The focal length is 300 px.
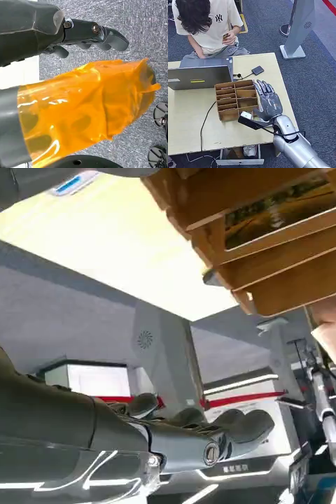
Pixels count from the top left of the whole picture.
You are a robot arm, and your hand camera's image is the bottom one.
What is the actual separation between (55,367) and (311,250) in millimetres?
3447

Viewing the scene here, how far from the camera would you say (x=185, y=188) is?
18.9 centimetres

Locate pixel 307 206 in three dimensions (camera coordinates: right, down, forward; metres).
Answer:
(0.064, -0.060, 0.135)

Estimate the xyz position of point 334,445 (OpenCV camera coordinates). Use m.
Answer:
(1.011, 0.667, 1.756)

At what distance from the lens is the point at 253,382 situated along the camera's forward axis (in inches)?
270.18

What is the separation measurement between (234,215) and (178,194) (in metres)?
0.04

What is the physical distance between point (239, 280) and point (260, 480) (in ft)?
25.90

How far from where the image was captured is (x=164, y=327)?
60.51 inches

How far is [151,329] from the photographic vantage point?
5.015ft

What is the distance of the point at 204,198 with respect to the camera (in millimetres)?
178

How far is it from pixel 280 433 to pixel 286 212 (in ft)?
26.19

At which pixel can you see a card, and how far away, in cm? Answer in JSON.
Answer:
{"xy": [280, 208], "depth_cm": 14.4}

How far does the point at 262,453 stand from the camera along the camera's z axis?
726.0cm

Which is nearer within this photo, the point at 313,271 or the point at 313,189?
the point at 313,189

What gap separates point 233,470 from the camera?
742.4 centimetres

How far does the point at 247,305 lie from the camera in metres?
0.24
